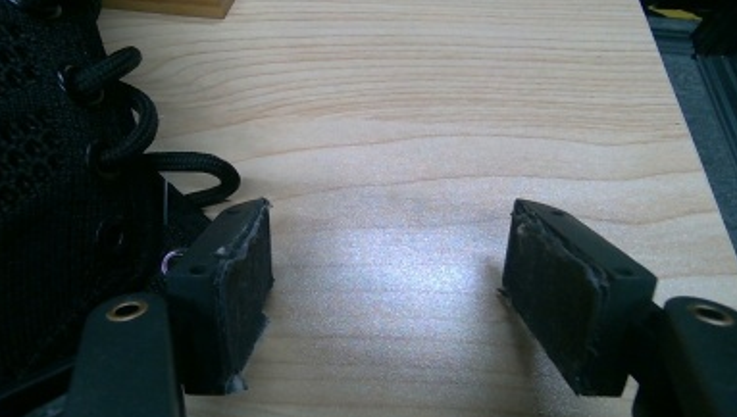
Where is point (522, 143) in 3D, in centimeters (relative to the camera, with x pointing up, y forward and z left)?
(2.0, 13.2, -4.8)

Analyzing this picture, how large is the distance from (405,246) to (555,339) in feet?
0.152

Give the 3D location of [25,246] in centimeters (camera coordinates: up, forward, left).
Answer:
(-0.7, 7.5, 6.4)

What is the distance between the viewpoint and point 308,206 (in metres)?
0.119

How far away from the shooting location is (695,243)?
0.115 m

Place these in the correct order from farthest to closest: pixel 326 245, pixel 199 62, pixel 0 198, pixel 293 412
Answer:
pixel 199 62 > pixel 326 245 > pixel 293 412 > pixel 0 198

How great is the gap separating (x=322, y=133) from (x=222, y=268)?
75 millimetres

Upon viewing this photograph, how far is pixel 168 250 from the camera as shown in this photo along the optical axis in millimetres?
107

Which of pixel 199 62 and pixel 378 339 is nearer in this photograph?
pixel 378 339

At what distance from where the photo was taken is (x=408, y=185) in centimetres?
12.3

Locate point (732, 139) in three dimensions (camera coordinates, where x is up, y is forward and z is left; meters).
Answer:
(0.141, 0.877, -0.743)

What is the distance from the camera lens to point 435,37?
6.15 inches

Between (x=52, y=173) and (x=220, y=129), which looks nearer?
(x=52, y=173)

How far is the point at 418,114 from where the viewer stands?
0.137 meters

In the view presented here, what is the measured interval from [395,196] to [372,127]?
27mm

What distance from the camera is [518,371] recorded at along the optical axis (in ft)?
0.321

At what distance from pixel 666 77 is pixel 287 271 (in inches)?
5.65

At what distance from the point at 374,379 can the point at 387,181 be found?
0.181ft

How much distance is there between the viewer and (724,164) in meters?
0.848

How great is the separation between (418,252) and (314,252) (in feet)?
0.092

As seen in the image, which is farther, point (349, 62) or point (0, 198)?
point (349, 62)

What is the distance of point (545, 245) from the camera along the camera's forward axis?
0.080 m

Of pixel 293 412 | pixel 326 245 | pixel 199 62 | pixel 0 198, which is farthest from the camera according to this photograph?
pixel 199 62
